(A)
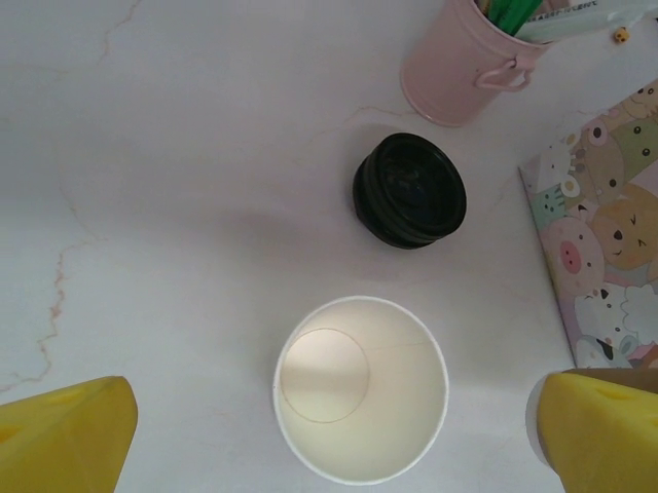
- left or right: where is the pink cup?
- right
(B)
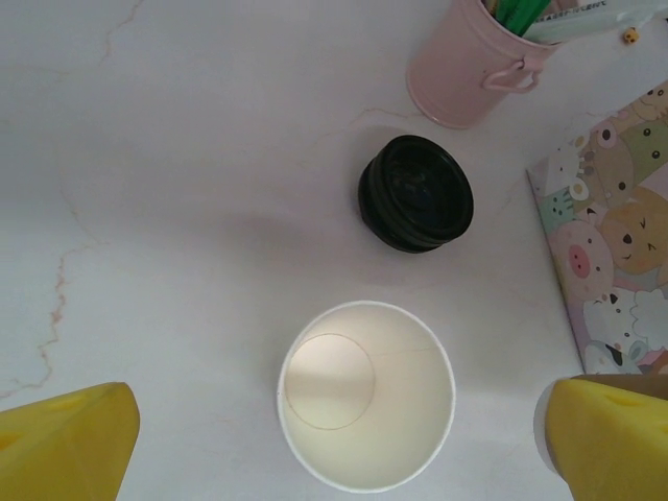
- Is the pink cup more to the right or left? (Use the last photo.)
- right
